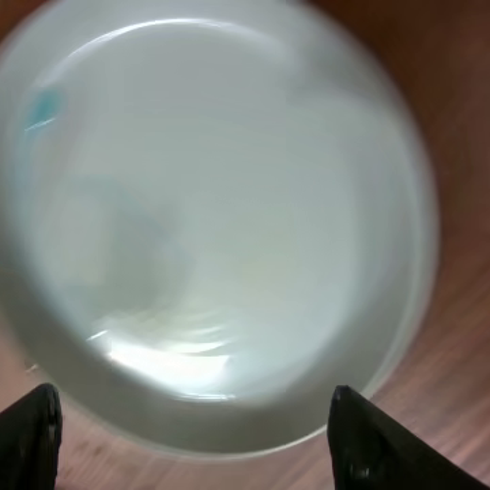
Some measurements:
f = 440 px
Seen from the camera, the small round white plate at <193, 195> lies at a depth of 18.2 cm.
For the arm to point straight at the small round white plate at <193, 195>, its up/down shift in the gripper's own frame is 1.4 cm up.
